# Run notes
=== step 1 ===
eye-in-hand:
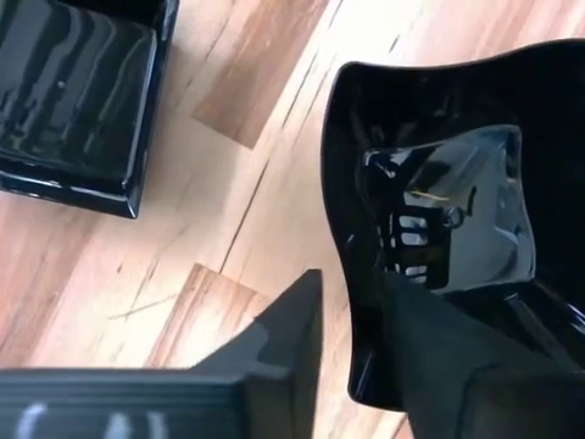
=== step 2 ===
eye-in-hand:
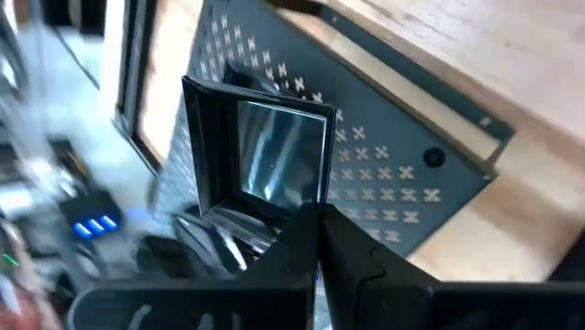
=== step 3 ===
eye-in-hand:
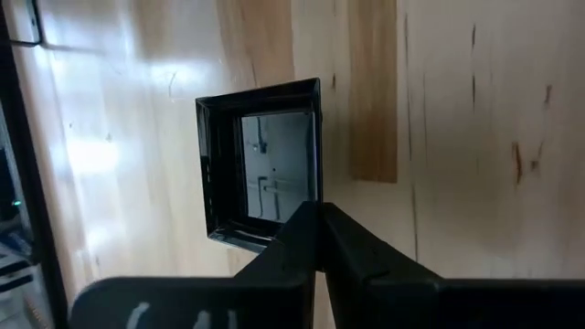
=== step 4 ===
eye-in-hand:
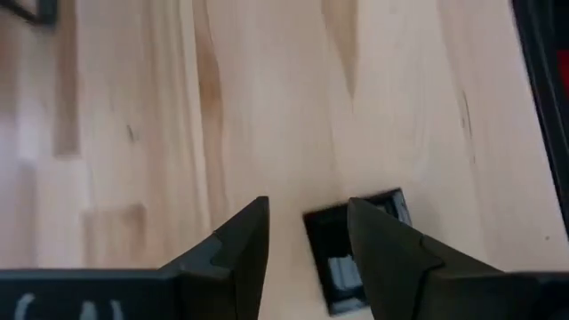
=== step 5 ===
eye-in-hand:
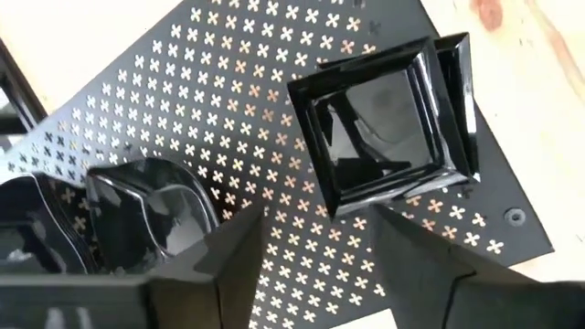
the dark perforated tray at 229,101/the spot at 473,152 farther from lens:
dark perforated tray at 229,101
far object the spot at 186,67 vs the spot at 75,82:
spot at 75,82
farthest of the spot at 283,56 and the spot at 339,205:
spot at 283,56
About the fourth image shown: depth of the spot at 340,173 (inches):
8.0
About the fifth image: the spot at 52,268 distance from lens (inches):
8.7
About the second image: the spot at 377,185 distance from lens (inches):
6.3
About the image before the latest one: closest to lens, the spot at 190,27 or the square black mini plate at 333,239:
square black mini plate at 333,239
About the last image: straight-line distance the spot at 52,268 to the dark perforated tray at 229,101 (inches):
7.4
